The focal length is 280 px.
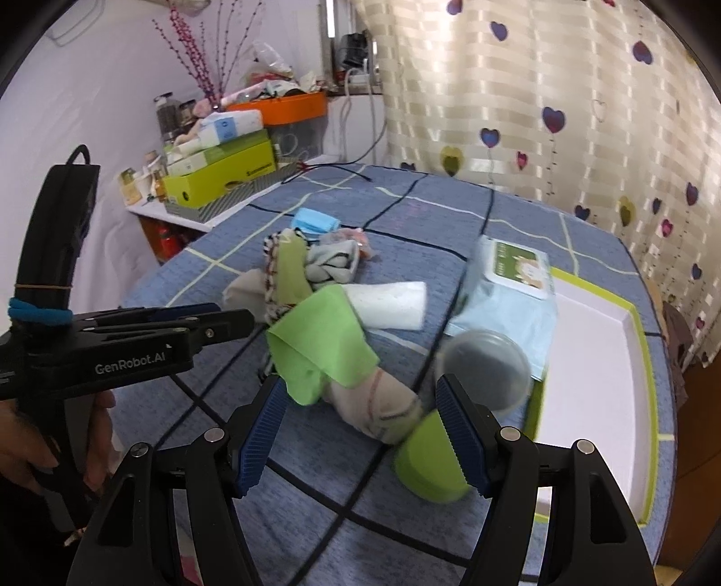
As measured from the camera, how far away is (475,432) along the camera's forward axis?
0.249 ft

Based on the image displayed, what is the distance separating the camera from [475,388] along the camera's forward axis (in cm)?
16.7

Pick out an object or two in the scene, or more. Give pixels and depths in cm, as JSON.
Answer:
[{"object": "green cloth", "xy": [320, 343], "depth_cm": 20.4}, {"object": "round grey-lidded container", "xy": [486, 360], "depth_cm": 18.1}, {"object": "folded white towel", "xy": [391, 304], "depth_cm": 25.6}, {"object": "green lid", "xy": [428, 468], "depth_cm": 13.0}]

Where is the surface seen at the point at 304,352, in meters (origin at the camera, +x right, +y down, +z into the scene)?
(-0.042, 0.035, 0.206)

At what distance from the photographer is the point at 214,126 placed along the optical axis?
45.3 centimetres

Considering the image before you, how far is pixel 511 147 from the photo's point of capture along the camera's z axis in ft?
1.58

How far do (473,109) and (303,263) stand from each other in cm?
52.9

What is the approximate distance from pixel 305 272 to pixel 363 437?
153mm

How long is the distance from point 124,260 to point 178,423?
105.1 centimetres

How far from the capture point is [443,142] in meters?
0.55

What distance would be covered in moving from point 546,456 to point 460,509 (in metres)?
0.13

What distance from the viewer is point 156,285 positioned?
0.35 metres

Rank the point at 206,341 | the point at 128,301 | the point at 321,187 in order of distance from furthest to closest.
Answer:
the point at 321,187
the point at 128,301
the point at 206,341

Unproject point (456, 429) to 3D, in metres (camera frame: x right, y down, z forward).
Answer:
(0.035, 0.044, 0.089)

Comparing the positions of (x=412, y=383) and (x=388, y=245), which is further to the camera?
(x=388, y=245)

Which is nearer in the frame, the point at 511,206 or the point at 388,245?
the point at 388,245

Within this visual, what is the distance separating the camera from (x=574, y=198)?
1.565 ft

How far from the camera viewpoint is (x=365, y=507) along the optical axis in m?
0.16
